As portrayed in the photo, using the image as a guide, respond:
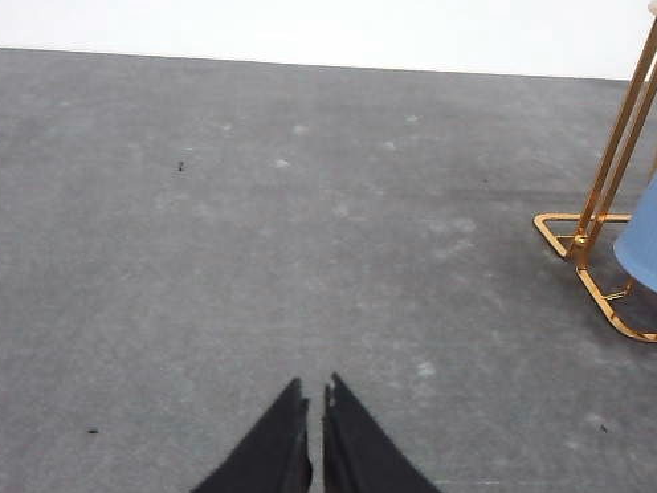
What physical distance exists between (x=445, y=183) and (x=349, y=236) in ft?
0.379

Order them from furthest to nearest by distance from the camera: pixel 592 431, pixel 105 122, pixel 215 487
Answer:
pixel 105 122 → pixel 592 431 → pixel 215 487

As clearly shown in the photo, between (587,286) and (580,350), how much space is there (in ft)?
0.195

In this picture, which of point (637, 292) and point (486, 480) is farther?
point (637, 292)

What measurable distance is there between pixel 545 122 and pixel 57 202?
17.65 inches

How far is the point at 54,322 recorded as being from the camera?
0.296m

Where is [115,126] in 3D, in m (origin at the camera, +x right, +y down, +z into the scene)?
(-0.178, -0.101, 0.503)

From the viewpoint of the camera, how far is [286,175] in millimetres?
456

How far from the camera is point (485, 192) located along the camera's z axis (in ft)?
1.497

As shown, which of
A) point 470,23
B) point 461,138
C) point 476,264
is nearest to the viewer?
point 476,264

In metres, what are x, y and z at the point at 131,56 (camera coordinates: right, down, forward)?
(-0.219, -0.212, 0.671)

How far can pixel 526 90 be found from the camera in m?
0.677

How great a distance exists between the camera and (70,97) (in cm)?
55.2

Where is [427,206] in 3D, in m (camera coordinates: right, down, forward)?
(0.071, -0.029, 0.432)

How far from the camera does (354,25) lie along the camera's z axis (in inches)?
26.66

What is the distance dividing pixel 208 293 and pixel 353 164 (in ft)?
0.649

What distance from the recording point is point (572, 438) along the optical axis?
0.867ft

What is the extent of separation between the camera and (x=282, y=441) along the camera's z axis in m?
0.098

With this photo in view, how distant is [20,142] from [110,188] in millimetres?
108

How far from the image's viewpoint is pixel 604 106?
2.133 feet

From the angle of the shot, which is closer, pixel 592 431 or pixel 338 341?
pixel 592 431

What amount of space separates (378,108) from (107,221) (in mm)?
314

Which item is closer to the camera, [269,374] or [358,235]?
[269,374]
